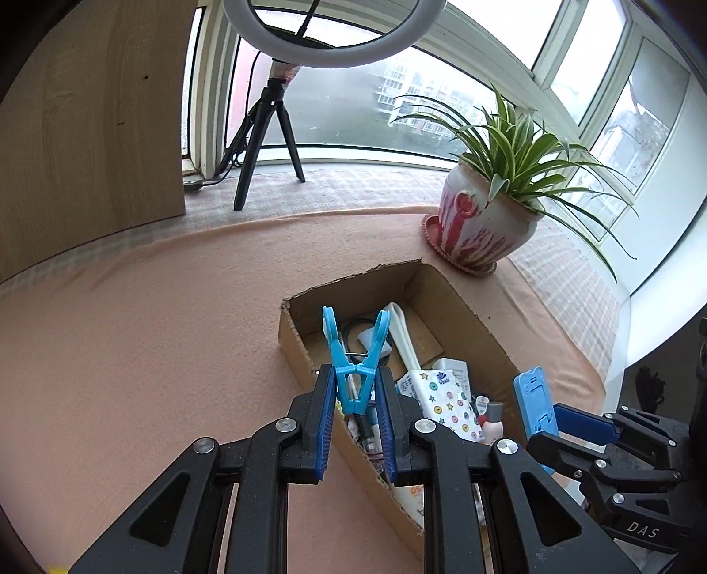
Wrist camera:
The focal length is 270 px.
* **the surface at (435, 353) depth:** 30.4cm.
* **the surface at (212, 430) depth:** 19.3cm.
* **the surface at (273, 295) depth:** 30.0cm.
* **the surface at (134, 228) depth:** 29.9cm.
* **the surface at (468, 387) depth:** 25.5cm.
* **the surface at (251, 141) depth:** 33.1cm.
* **the surface at (344, 330) depth from viewpoint:** 28.8cm.
